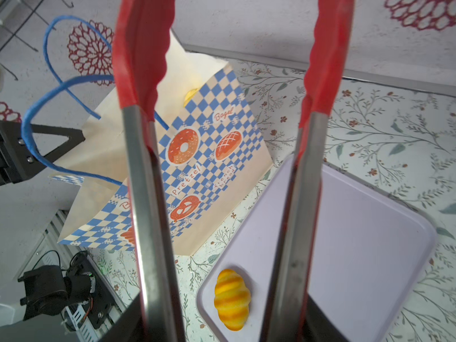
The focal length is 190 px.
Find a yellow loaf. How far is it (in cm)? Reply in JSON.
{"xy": [232, 293], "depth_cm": 34.7}
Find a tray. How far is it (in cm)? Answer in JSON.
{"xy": [376, 240], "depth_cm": 32.9}
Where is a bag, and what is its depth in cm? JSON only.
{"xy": [215, 159], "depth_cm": 29.6}
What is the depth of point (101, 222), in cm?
22.6
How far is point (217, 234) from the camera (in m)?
0.439
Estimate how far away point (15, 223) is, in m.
0.598
